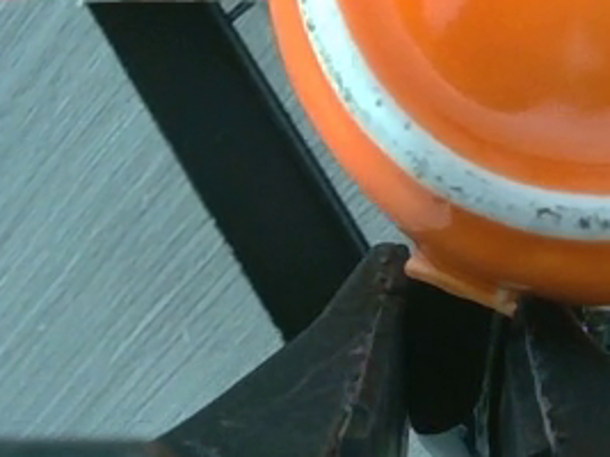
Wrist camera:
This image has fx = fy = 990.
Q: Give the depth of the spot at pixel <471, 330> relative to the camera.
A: 128 millimetres, roughly.
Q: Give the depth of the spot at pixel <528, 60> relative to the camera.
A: 113 millimetres, roughly.
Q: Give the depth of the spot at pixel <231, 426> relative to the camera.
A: 85 millimetres, roughly.
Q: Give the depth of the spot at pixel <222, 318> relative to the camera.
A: 347 millimetres, roughly.
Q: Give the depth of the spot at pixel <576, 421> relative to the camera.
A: 82 millimetres, roughly.
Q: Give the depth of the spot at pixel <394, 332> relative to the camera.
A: 113 millimetres, roughly.
